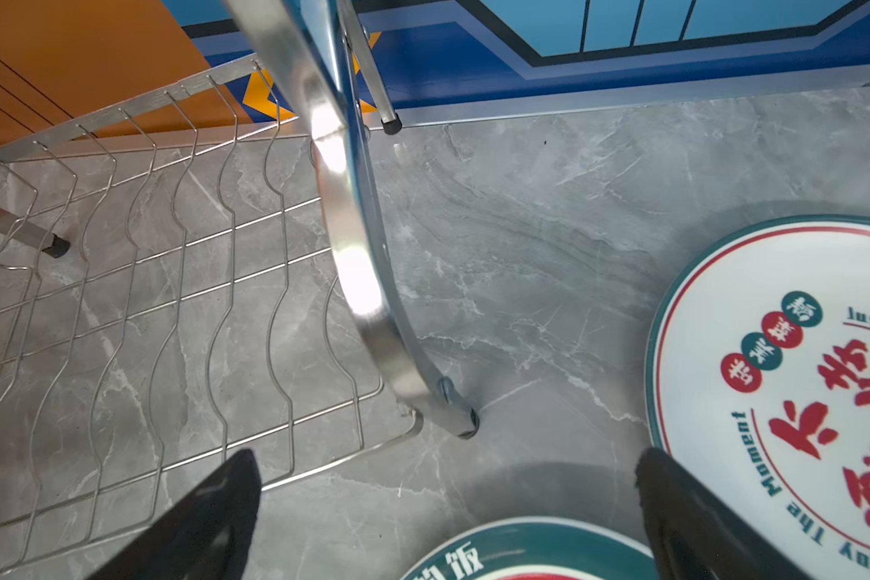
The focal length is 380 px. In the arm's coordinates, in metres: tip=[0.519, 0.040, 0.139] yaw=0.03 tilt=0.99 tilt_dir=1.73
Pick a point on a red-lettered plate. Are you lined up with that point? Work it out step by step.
Red-lettered plate: pixel (835, 380)
Spot straight below the gripper: (487, 473)
Gap right in the image ~ 0.175 m
Gap up in the image ~ 0.036 m
Image right, in the arm's axes = (cos(yaw), sin(yaw)) = (cos(0.03), sin(0.03)) = (1.000, 0.030)
Image up, in the arm's axes = (-sin(yaw), cos(yaw)) = (-0.030, 1.000)
Move = gap right * image right + gap up * image up = 0.175 * (1.000, 0.030) + 0.036 * (-0.030, 1.000) = (0.174, 0.041) m
Target = tip + move = (0.519, 0.040) + (0.174, 0.041) = (0.693, 0.081) m
Distance to move = sqrt(0.174**2 + 0.041**2) = 0.179 m
Lined up (within 0.02 m)? 0.179 >= 0.02, so no
